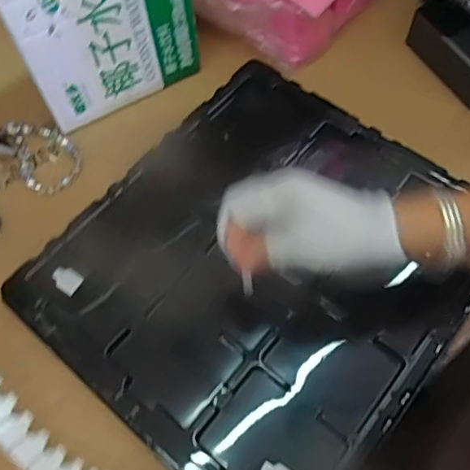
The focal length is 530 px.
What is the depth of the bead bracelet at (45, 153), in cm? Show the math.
Endpoints: (12, 157), (82, 157)
Real span ~ 7.7 cm
Span in pixels = 82 - 12 = 70 px
Distance = focal length * real span / span in pixels = 530 * 7.7 / 70 = 58.3 cm
